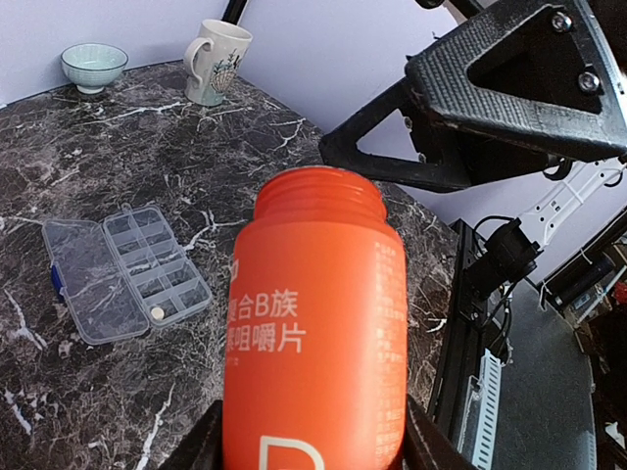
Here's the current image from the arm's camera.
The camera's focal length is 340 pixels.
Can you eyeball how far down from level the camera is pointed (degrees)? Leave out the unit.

39

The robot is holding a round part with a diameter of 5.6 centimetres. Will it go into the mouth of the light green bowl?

Yes.

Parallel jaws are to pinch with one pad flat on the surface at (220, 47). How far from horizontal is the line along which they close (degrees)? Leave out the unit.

2

